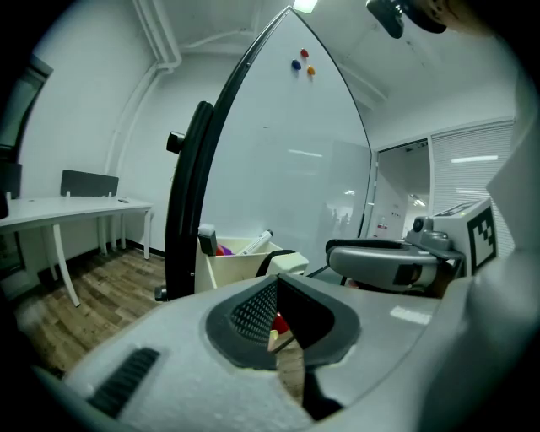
How far does pixel 291,208 sit from the whiteboard box seen at 228,271 (centimetres)?
Around 17.7 cm.

Is the whiteboard box seen at 228,271 less than 9 cm away from where the picture was taken? Reply YES or NO.
NO.

Say the depth of pixel 234,111. In centimetres, please.
Around 14.8 cm.

